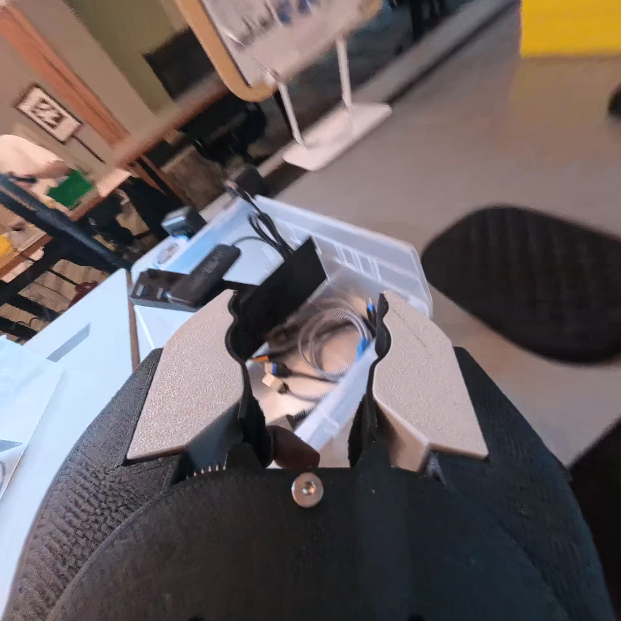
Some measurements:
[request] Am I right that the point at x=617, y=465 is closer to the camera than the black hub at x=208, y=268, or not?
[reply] yep
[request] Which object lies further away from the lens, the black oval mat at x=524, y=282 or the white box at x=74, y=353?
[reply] the white box
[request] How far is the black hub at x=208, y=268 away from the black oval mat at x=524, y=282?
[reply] 336 millimeters
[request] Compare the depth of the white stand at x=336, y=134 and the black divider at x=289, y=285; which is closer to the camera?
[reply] the black divider
